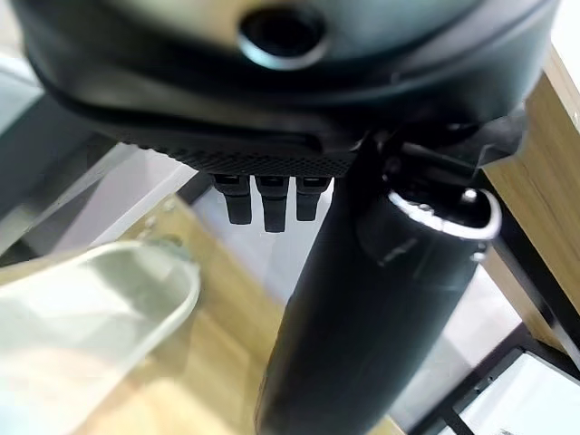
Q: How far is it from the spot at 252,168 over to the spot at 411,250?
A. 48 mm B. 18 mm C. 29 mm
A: A. 48 mm
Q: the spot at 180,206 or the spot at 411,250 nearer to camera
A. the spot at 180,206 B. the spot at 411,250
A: B. the spot at 411,250
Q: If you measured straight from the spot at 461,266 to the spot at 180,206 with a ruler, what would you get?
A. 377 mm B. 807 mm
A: A. 377 mm
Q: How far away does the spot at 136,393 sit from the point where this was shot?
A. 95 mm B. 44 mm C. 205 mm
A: C. 205 mm
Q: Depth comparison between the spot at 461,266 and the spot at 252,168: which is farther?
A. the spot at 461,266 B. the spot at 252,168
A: B. the spot at 252,168
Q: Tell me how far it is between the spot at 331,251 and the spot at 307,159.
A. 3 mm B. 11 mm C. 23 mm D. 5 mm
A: C. 23 mm
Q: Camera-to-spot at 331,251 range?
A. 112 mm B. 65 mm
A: B. 65 mm
